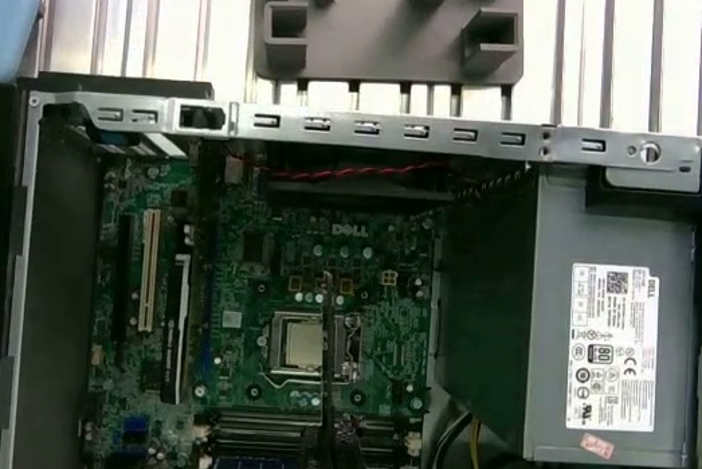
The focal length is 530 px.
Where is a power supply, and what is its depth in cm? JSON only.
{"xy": [600, 340], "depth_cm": 24.9}
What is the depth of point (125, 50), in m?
0.404
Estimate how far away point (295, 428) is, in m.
0.381
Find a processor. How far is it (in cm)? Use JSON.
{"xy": [301, 343], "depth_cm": 38.1}
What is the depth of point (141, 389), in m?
0.381
